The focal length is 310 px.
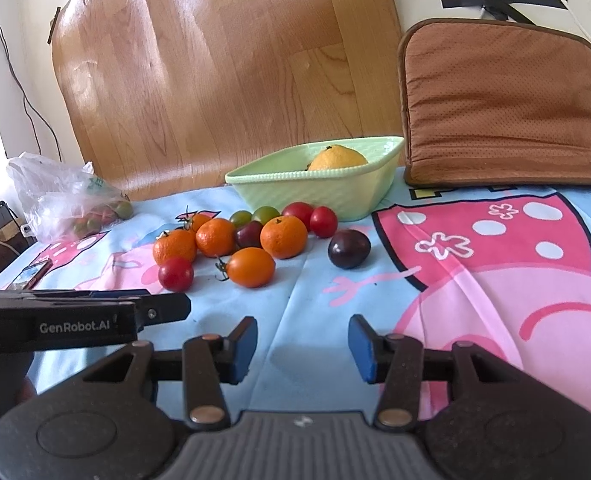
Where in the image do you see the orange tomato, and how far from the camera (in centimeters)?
(250, 267), 22.3 centimeters

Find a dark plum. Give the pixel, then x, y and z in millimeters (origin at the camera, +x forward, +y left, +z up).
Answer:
(349, 249), at (219, -38, -6)

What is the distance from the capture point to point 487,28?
33.0 cm

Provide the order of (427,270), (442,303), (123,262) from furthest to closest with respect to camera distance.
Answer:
(123,262) → (427,270) → (442,303)

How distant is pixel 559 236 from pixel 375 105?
0.36 meters

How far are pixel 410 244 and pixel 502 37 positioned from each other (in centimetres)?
39.0

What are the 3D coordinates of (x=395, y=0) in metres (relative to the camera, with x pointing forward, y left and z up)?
(0.361, -0.148, 0.363)

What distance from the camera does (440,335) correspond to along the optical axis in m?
0.15

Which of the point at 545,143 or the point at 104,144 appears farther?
the point at 104,144

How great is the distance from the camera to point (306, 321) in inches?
7.32

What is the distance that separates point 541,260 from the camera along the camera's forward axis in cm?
17.3

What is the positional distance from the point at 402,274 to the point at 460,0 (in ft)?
1.47

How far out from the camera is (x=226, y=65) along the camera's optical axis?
478mm

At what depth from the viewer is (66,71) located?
556mm

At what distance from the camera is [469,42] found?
35.0cm

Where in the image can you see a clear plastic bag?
(65, 201)

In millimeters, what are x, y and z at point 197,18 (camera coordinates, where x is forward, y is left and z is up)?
(440, 172, 391)

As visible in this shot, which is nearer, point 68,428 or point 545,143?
point 68,428

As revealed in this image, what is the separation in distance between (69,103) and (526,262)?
930mm

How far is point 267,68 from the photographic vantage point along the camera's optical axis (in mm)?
468
